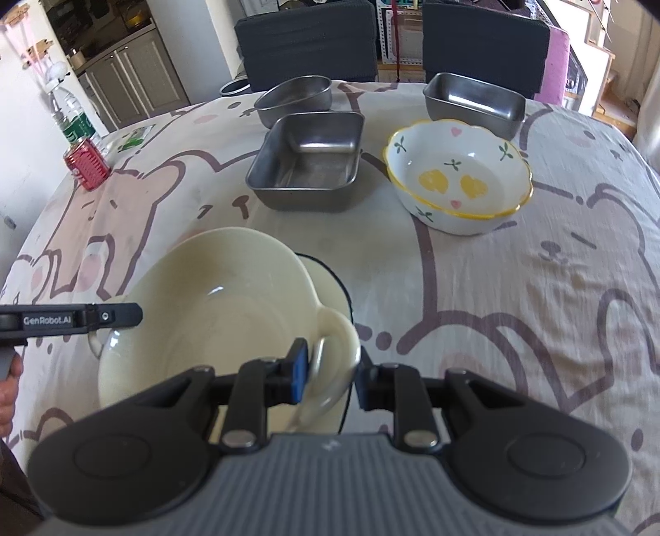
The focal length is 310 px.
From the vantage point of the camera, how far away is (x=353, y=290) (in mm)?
256

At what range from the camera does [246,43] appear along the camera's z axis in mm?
662

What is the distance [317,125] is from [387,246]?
0.590 ft

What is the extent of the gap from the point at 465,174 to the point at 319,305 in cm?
24.5

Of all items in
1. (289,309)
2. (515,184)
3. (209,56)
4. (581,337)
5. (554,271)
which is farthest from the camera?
(209,56)

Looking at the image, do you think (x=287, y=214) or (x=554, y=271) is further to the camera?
(x=287, y=214)

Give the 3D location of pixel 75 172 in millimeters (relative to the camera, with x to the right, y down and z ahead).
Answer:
(-459, -195, 387)

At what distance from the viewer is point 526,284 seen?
233 mm

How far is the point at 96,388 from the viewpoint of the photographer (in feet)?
0.78

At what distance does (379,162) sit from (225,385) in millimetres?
313

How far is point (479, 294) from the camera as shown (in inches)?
9.31

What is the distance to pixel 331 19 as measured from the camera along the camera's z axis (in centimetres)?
60.4

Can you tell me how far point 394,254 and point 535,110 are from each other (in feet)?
1.30

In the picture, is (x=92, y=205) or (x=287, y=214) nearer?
(x=287, y=214)

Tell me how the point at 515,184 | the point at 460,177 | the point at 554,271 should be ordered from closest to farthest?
1. the point at 554,271
2. the point at 515,184
3. the point at 460,177

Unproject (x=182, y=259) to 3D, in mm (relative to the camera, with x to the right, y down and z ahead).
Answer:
(-103, -15, 198)

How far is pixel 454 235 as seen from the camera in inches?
10.61

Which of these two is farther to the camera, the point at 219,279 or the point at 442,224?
the point at 442,224

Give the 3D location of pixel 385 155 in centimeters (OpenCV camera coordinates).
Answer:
(5.4, -11.9, 27.2)

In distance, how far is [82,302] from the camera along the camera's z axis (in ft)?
0.98

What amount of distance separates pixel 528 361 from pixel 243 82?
2231mm

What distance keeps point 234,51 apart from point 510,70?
1922 millimetres

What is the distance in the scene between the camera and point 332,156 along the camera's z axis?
34.7 cm
